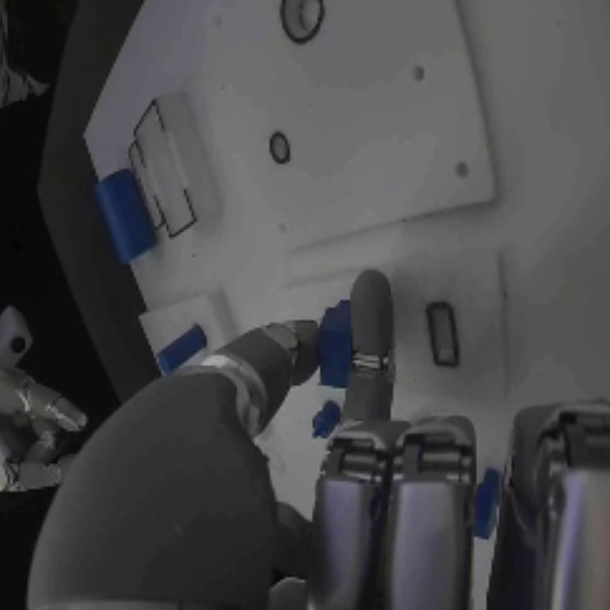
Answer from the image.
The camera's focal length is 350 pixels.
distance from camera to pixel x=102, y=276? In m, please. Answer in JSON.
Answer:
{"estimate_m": 0.438}
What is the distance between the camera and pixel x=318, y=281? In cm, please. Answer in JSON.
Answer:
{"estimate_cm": 17.9}
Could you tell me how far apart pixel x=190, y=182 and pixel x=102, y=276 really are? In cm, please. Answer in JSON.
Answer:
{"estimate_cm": 31.9}
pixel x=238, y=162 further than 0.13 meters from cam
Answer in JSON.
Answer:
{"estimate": true}
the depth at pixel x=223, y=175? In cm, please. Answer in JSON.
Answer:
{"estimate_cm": 20.6}
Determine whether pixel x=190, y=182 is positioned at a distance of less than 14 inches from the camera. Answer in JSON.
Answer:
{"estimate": true}
